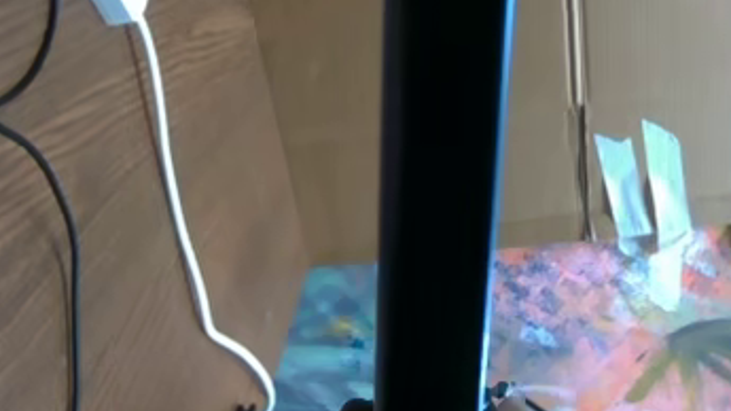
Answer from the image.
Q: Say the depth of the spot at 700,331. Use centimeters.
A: It's about 113.2 cm away.
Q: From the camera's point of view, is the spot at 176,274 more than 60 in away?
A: no
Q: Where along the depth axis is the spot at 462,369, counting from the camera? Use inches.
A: I'd say 2.5 in.
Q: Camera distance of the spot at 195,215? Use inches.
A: The spot at 195,215 sits about 26.9 in away.
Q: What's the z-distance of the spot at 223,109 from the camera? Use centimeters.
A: I'd say 79.4 cm.
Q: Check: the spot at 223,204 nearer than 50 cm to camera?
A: no
